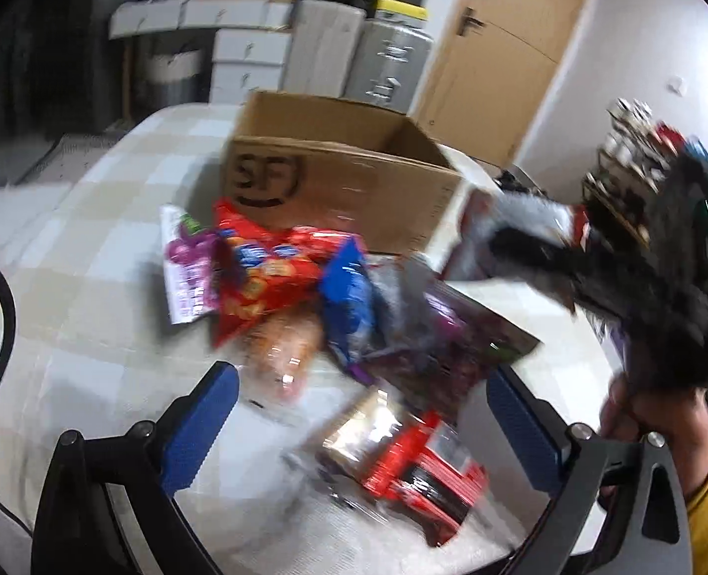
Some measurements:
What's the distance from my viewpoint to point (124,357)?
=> around 16.4cm
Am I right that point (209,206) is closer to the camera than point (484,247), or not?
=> no
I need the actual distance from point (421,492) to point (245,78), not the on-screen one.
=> around 167.6cm
